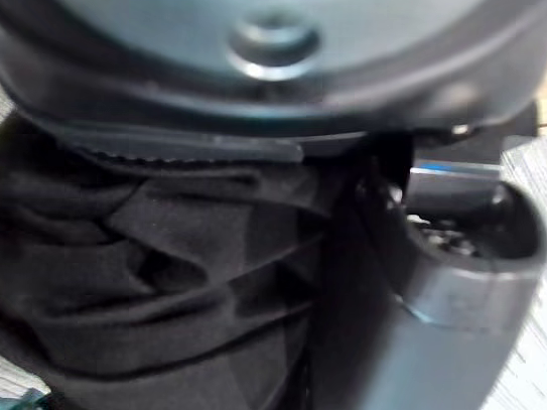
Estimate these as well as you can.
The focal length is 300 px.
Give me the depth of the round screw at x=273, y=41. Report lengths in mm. 49 millimeters.
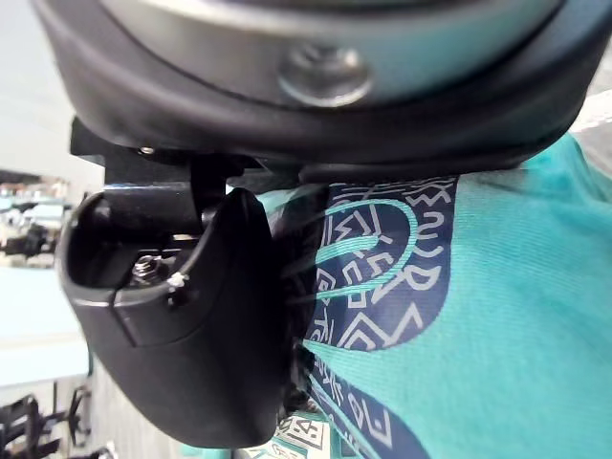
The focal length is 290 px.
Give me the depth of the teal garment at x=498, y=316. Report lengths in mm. 56 millimeters.
